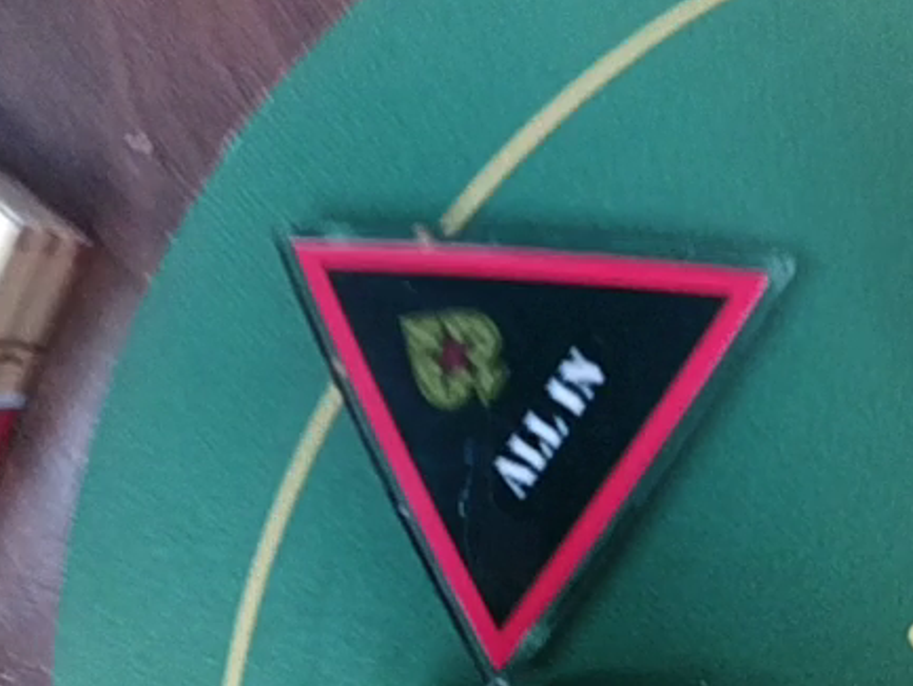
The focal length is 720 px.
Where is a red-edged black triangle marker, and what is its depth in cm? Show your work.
Position in the image: (523, 383)
Endpoints: (510, 658), (535, 249)
Span in the image = √((535 - 510)² + (658 - 249)²) = 410 px
Physical span ≈ 5.2 cm
Distance = focal length × physical span / span in the image = 720 × 5.2 / 410 = 9.1 cm
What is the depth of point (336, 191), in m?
0.098
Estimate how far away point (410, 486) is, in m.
0.088
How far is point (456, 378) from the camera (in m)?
0.088
